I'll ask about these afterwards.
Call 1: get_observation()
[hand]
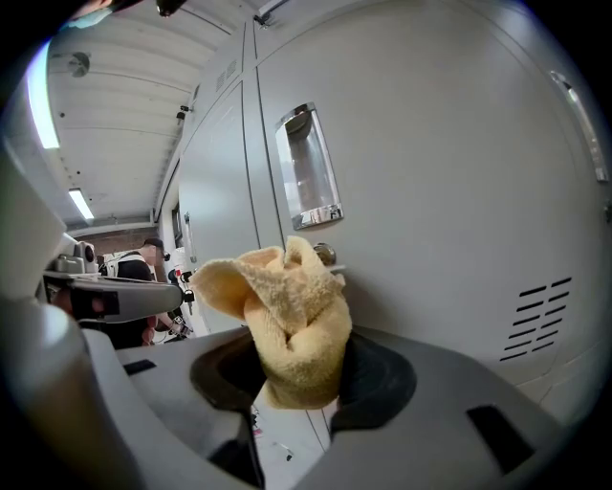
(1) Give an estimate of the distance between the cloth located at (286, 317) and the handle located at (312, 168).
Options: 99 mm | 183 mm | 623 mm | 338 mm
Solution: 99 mm
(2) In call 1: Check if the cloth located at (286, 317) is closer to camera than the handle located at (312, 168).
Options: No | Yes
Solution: Yes
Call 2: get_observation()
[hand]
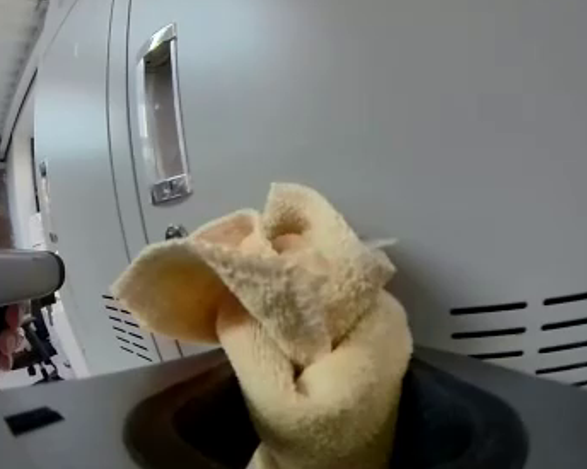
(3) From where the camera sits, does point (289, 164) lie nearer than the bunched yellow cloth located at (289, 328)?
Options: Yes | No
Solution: No
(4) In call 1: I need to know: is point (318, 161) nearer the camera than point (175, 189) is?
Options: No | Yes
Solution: Yes
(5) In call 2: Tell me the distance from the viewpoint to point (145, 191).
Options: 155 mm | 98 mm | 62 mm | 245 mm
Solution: 155 mm
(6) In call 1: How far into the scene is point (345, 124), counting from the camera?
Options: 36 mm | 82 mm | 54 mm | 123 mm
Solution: 82 mm
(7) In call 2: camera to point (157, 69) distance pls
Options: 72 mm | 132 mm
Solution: 132 mm
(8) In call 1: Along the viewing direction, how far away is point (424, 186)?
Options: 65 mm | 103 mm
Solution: 65 mm
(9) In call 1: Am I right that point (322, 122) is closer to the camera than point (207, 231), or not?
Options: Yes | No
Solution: Yes
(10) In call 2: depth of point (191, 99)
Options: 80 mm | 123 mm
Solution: 123 mm
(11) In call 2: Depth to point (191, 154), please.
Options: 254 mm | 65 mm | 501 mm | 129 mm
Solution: 129 mm
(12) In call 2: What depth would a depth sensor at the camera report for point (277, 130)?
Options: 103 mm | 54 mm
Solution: 103 mm
